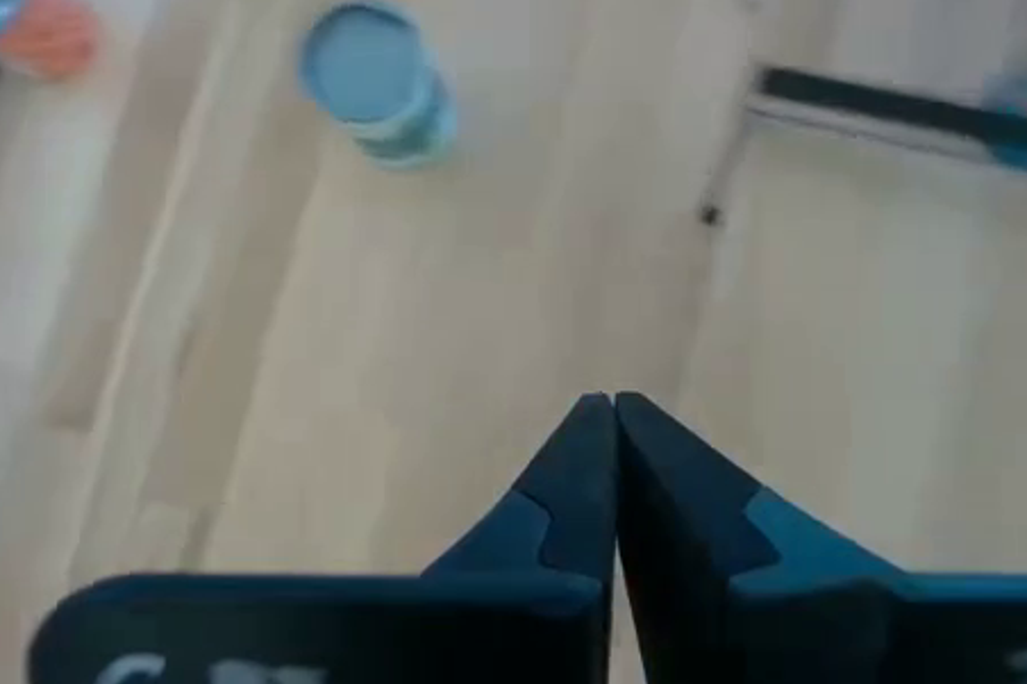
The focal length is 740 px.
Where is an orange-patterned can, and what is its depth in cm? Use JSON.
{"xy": [7, 10], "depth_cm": 42.9}
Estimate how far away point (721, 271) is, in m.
0.270
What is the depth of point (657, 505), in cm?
7.6
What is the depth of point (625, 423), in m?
0.093
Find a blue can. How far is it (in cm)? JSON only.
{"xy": [371, 78], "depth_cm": 37.2}
